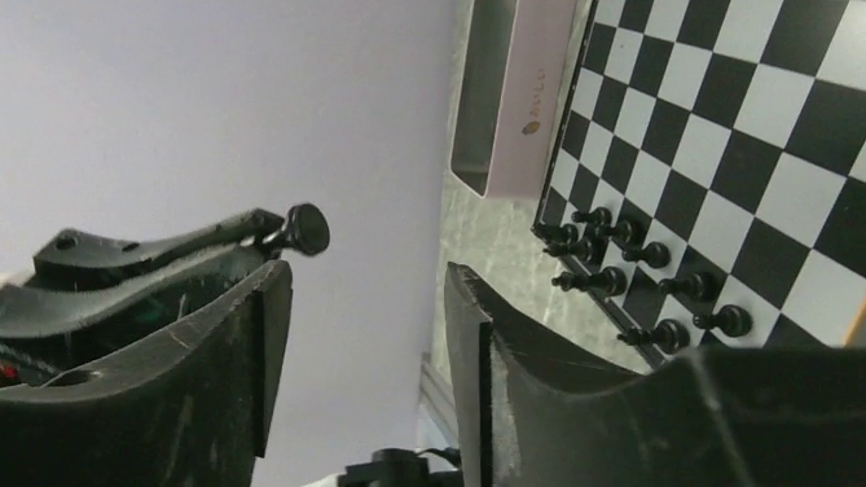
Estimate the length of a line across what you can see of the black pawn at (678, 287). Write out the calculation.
Real size ≈ 2.8 cm
Opposite edges: (658, 287), (713, 287)
Size in the image = 713 - 658 = 55 px
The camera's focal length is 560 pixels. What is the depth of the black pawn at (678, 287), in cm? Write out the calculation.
Distance from the camera = focal length * real size / size in the image = 560 * 2.8 / 55 = 28.5 cm
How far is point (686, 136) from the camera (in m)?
0.31
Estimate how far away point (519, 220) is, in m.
0.55
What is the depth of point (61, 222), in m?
0.73
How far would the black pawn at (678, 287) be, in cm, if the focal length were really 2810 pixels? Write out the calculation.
Distance from the camera = focal length * real size / size in the image = 2810 * 2.8 / 55 = 143.1 cm
